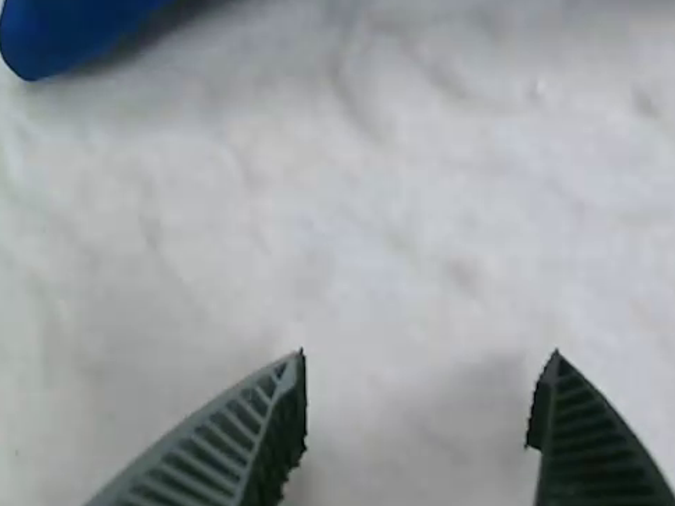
- Work out how far the spot at pixel 629,243 is from the camera's viewpoint. Use cm. Round it.
- 13 centimeters
- please estimate depth for the spot at pixel 453,10
Use cm. Round it.
- 14 centimeters
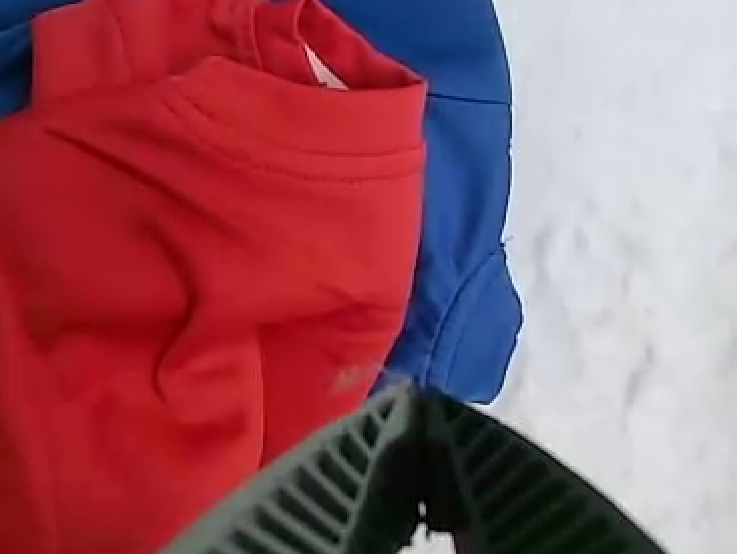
- Work out how far the spot at pixel 291,397 is from the camera's viewpoint. Use cm. Round it.
- 28 centimeters
- please estimate depth for the spot at pixel 329,323
Use cm. Round it.
- 28 centimeters
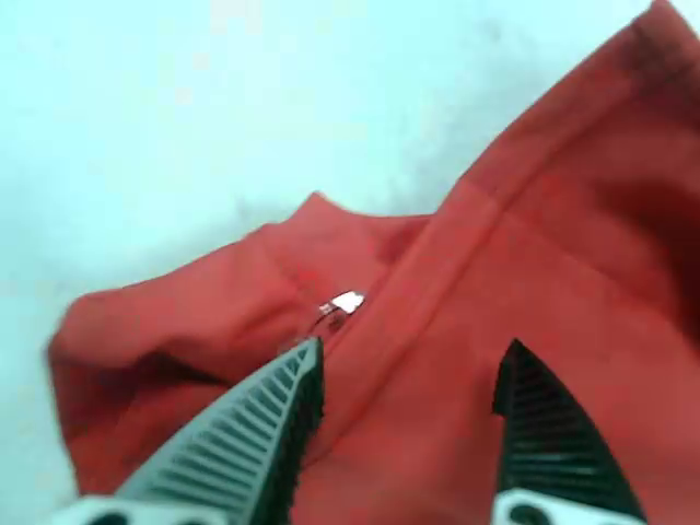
- Work out how far the spot at pixel 261,97 is from the camera's viewpoint. Use cm. Round it.
- 16 centimeters
- please estimate depth for the spot at pixel 557,327
Use cm. Round it.
- 15 centimeters
